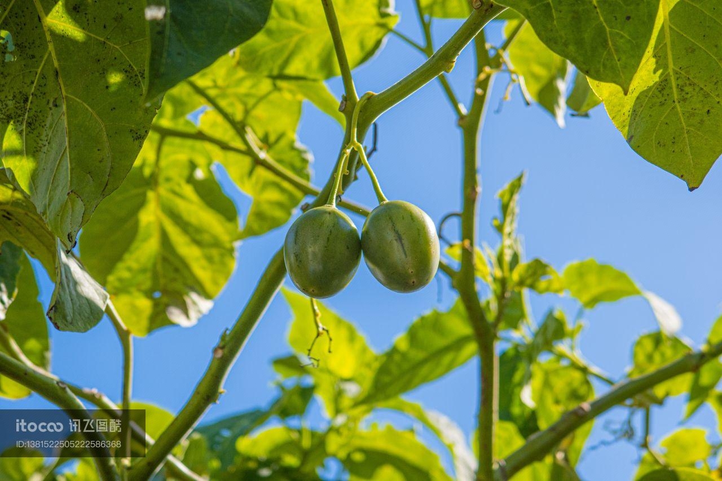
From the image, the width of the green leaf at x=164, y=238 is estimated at 12.8 centimetres.
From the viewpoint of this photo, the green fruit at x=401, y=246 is 62.4 centimetres away.
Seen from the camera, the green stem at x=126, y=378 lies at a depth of 78.6 centimetres.
